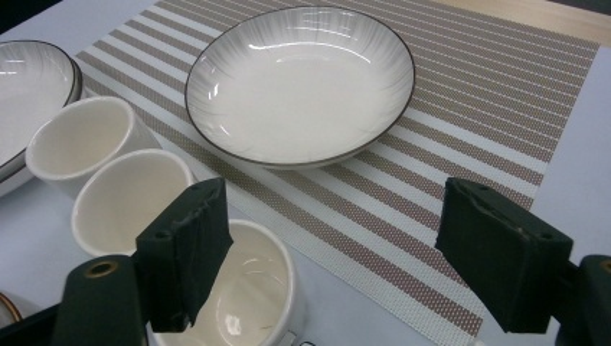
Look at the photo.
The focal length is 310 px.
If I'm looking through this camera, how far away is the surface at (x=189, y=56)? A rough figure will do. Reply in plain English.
That's 33cm.
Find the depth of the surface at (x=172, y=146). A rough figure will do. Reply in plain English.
I'd say 26cm.
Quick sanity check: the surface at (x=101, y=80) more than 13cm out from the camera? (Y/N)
Y.
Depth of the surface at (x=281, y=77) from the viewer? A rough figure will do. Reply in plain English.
29cm or so.
